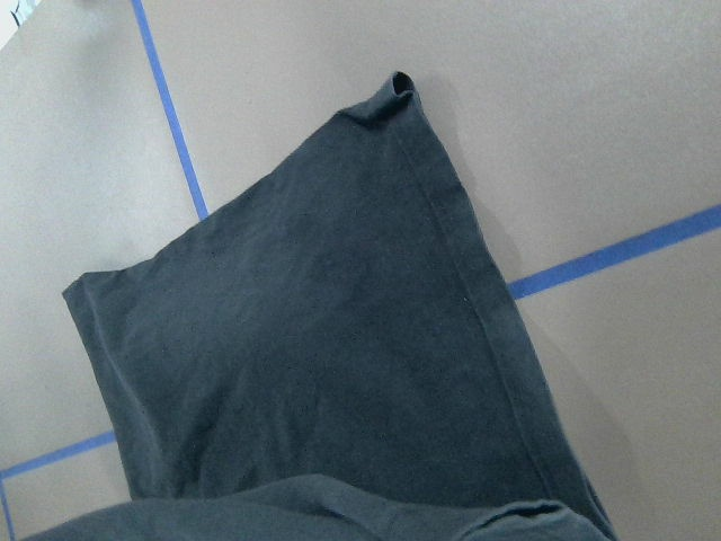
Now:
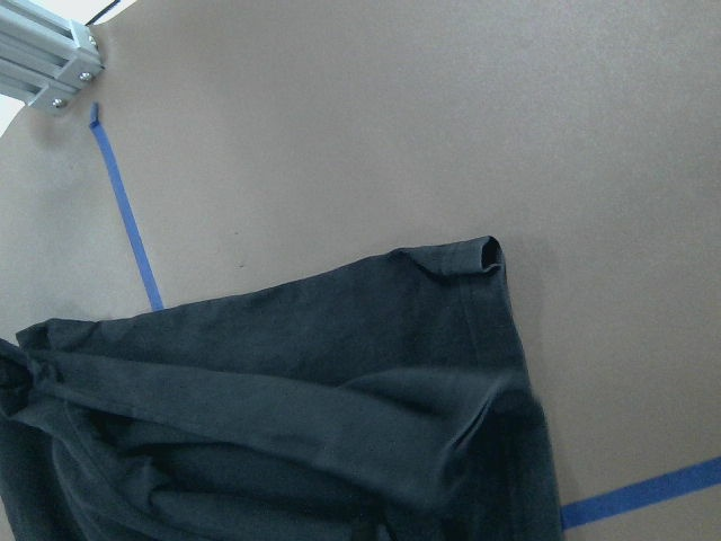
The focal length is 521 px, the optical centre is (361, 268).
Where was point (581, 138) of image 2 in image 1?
out of view
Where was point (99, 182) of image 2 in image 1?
[131, 34]
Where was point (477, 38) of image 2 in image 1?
out of view
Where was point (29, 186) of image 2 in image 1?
[70, 41]
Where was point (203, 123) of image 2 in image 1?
out of view
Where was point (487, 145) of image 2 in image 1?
out of view
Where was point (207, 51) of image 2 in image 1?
out of view
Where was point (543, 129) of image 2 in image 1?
out of view
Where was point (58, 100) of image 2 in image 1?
out of view
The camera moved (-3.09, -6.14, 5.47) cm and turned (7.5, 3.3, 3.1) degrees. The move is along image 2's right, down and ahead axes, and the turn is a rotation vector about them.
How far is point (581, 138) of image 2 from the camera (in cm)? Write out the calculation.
Match in image 1: out of view, so can't triangulate
Estimated depth ≈ 23.9 cm
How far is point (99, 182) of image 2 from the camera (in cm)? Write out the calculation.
Match in image 1: (131, 34)
Lens distortion: small
Corrected for the turn = (131, 34) rotated by (-7.5, -3.3, -3.1) degrees = (96, 120)
Disparity in y = 120 - 182 = -62 px
Pixels from centre = 120 - 268 = -148 px
Depth = (focal length * move down - pixels from centre * move ahead) / disparity = (521 * (-6.14) - (-148) * 5.47) / (-62) = (-3198.94 - (-809.56)) / (-62) = -2389.38 / (-62) = 38.5 cm
